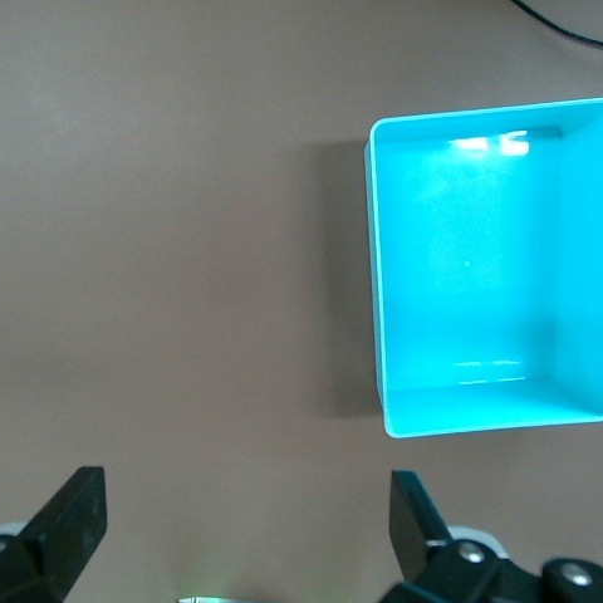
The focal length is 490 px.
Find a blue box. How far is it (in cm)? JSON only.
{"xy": [498, 206], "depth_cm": 55.8}
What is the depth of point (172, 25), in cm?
52.0
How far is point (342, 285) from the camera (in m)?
0.58
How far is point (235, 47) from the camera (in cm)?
52.4
